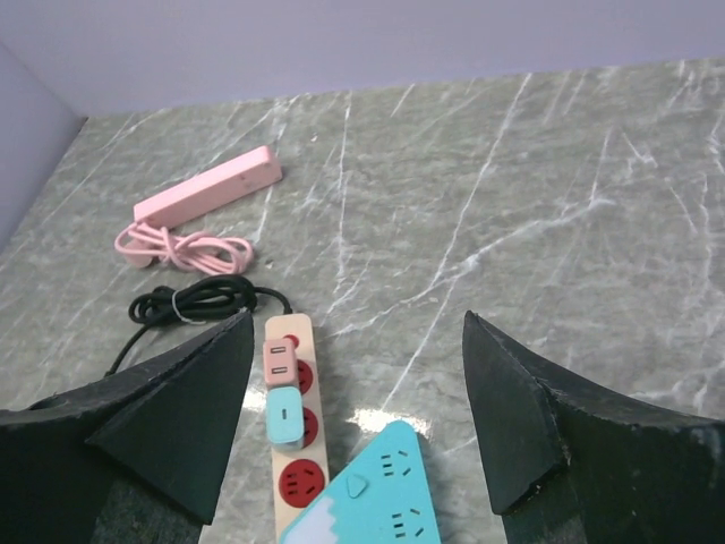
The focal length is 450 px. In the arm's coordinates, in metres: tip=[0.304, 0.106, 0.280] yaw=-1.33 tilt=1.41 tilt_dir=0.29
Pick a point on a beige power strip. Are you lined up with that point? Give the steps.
Beige power strip: pixel (300, 475)
Where the gripper would land if lowered vertically: (466, 448)
Offset right in the image ≈ -0.132 m
Offset up in the image ≈ -0.021 m
Image right, in the arm's axes = (cos(yaw), sin(yaw)) = (cos(-1.33), sin(-1.33)) = (0.238, -0.971)
Image up, in the arm's axes = (-sin(yaw), cos(yaw)) = (0.971, 0.238)
Move = offset right × image right + offset up × image up = -0.132 × (0.238, -0.971) + (-0.021) × (0.971, 0.238) = (-0.052, 0.123) m
New position = tip + move = (0.304, 0.106) + (-0.052, 0.123) = (0.252, 0.229) m
Distance to move = √((-0.052)² + 0.123²) = 0.134 m
Lined up (within 0.02 m)? 0.134 ≥ 0.02, so no
